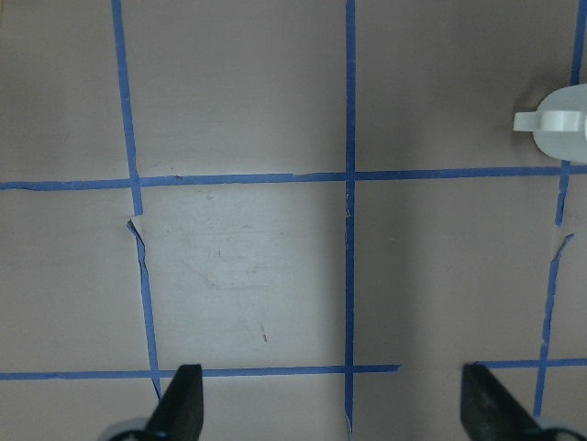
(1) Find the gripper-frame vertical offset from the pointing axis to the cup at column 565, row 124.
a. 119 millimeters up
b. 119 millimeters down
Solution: a. 119 millimeters up
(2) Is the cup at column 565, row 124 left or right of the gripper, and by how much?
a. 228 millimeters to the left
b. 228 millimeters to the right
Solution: b. 228 millimeters to the right
